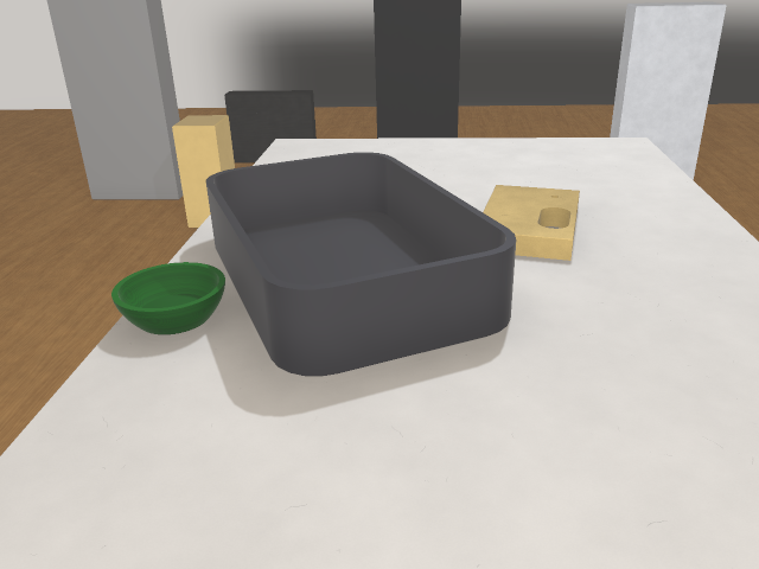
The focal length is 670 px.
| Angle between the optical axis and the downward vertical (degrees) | 63 degrees |
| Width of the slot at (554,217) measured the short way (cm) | 2.7 cm |
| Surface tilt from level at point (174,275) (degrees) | 70 degrees |
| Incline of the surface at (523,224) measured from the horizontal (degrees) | 0 degrees |
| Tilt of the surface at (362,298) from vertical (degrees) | 0 degrees |
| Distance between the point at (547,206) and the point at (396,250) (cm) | 15.5 cm |
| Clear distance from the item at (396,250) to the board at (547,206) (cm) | 2.9 cm |
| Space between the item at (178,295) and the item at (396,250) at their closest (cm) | 1.1 cm |
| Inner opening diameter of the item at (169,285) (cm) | 7.0 cm |
